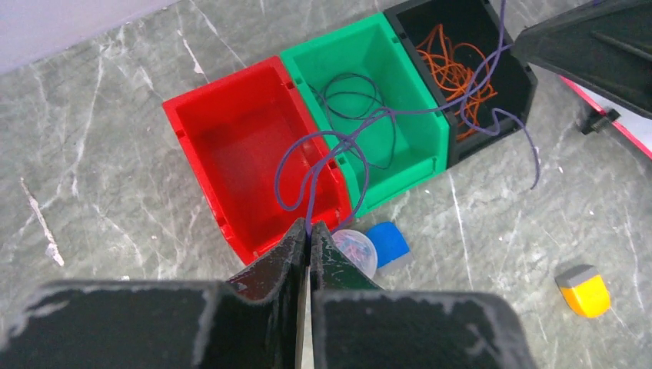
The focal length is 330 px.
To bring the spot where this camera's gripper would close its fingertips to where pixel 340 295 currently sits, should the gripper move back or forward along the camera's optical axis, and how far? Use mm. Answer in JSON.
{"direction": "back", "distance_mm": 116}

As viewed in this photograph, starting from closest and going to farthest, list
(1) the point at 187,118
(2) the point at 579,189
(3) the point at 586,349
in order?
(1) the point at 187,118 < (3) the point at 586,349 < (2) the point at 579,189

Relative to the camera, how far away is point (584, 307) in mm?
382

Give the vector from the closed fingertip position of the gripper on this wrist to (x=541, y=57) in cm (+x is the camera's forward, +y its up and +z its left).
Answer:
(3.7, 9.1, -12.9)

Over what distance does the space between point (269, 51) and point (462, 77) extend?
0.806ft

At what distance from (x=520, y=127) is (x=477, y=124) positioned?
4.9 centimetres

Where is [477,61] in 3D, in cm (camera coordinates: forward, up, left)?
(40.3, 15.3, -18.7)

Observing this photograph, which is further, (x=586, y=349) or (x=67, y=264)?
(x=586, y=349)

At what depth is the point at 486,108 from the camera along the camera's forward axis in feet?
1.341

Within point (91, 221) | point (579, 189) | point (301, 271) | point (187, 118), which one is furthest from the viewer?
point (579, 189)

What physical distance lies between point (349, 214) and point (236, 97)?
17.0 centimetres

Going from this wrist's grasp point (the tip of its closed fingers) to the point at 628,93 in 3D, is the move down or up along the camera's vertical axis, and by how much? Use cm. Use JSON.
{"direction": "up", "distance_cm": 6.6}

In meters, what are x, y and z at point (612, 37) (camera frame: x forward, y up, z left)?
(0.164, 0.075, -0.144)

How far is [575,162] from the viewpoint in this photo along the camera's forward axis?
435mm

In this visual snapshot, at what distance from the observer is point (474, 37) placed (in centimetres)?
39.2

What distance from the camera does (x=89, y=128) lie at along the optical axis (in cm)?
36.8

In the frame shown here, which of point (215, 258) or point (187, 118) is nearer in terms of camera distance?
point (187, 118)

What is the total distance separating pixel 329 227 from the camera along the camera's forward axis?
34.4 centimetres

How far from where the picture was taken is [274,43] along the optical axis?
0.411 m

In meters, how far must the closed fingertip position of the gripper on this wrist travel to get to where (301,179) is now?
0.238

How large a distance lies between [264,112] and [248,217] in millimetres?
125

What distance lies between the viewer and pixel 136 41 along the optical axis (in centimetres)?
39.1

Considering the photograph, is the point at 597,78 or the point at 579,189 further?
the point at 579,189

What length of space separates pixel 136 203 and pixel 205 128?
11.1 cm

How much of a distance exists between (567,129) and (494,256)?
0.672ft

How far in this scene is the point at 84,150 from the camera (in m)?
0.364

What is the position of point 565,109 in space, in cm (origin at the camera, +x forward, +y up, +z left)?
(44.7, 10.5, -32.7)
